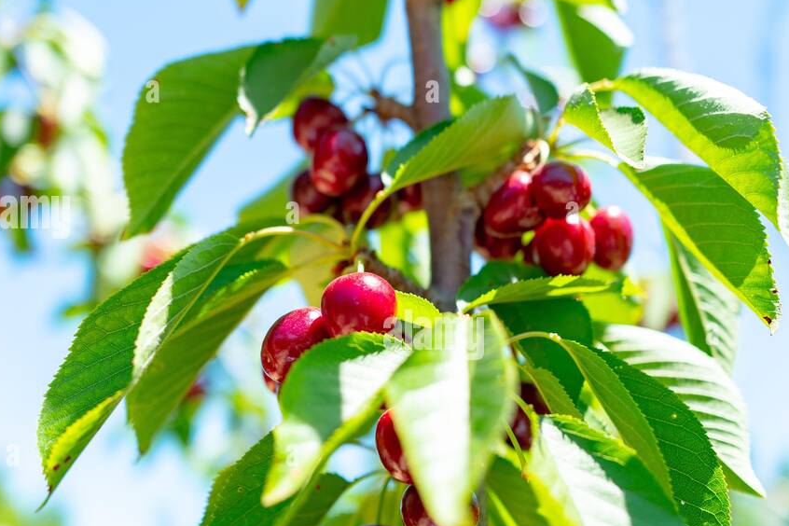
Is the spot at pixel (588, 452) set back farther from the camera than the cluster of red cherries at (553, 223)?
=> No
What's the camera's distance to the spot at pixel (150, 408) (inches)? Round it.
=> Approximately 20 inches
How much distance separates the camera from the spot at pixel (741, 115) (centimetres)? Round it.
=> Approximately 44 centimetres
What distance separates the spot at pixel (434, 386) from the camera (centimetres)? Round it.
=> Approximately 33 centimetres
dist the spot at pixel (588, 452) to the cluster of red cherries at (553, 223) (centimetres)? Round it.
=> Approximately 17 centimetres
